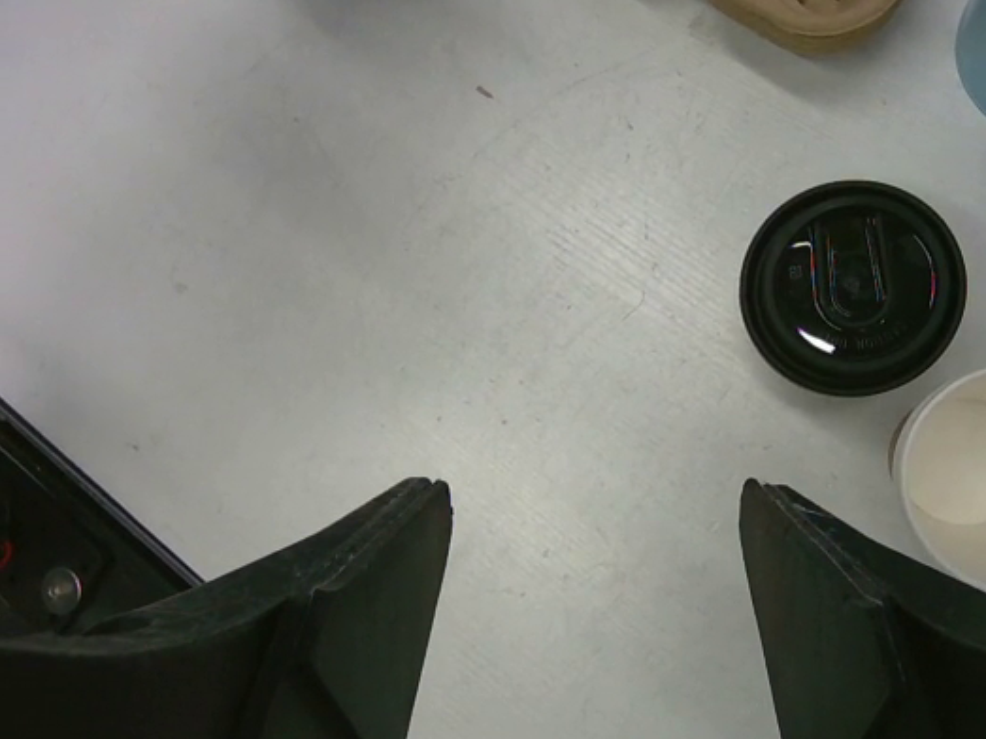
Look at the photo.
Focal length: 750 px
What's the actual width across the black lid at x=853, y=270? (in centimetres)
=> The width across the black lid at x=853, y=270 works out to 8.7 cm.
camera to the black lid at x=853, y=270 distance pls
(in centimetres)
=> The black lid at x=853, y=270 sits 29.1 cm from the camera.
